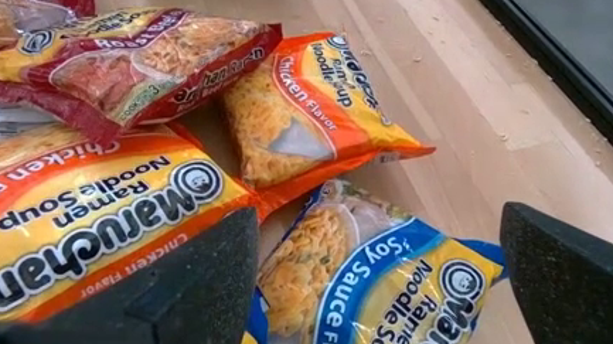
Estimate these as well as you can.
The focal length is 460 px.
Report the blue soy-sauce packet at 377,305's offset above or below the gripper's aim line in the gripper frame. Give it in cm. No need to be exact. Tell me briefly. The gripper should go 8 centimeters down.
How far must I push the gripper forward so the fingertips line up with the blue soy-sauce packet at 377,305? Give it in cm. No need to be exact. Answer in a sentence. To be level with the blue soy-sauce packet at 377,305, the gripper must still advance 7 centimeters.
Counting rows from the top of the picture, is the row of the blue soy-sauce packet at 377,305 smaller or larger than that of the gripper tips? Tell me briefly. The row number is larger for the blue soy-sauce packet at 377,305.
